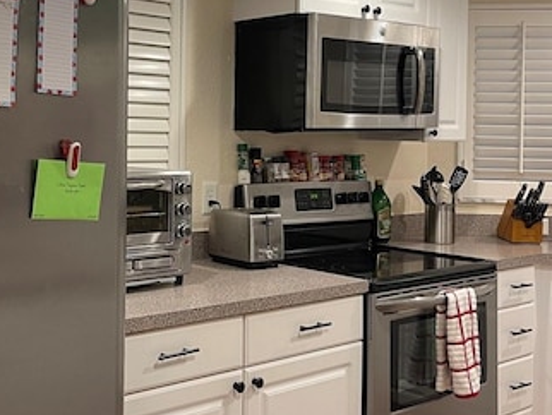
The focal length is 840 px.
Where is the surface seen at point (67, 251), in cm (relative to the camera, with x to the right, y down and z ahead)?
(-45, 10, 179)

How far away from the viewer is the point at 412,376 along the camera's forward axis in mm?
3013

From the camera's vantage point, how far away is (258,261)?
2941mm

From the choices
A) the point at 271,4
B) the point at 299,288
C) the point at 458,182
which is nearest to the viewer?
the point at 299,288

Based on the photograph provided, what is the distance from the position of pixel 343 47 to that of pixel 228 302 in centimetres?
121

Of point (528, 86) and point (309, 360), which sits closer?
point (309, 360)

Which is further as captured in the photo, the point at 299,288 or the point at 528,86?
the point at 528,86

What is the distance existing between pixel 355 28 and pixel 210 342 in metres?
1.41

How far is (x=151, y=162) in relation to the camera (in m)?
3.04

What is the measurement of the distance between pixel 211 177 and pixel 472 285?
1.05 m

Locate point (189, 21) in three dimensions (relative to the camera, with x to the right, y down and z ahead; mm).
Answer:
(-326, -706, 3142)

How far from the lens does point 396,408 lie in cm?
294

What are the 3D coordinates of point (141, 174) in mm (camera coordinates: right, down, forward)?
(-408, -100, 2525)

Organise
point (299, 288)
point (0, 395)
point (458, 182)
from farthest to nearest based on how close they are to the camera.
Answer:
point (458, 182) > point (299, 288) > point (0, 395)

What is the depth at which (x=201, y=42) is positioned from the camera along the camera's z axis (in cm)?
319

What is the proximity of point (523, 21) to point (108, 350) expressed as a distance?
3.09m

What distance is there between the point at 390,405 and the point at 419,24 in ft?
5.13

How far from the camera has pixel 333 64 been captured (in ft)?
10.3

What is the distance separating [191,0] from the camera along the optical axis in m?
3.14

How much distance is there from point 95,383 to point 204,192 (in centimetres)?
142

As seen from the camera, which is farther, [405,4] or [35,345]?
[405,4]

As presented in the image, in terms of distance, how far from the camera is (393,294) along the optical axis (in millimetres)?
2901

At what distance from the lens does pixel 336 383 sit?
9.08 feet
